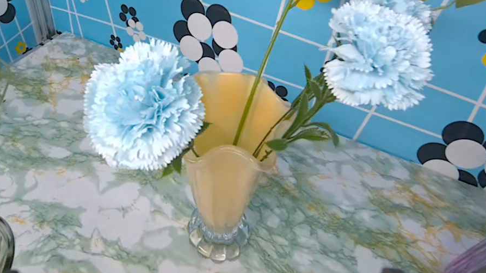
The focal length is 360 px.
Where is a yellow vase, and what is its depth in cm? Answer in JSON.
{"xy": [223, 169], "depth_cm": 37.5}
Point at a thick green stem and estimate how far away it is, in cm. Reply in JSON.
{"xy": [249, 106], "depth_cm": 44.9}
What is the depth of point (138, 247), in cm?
51.9
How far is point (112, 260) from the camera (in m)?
0.502
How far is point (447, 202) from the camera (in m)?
0.604
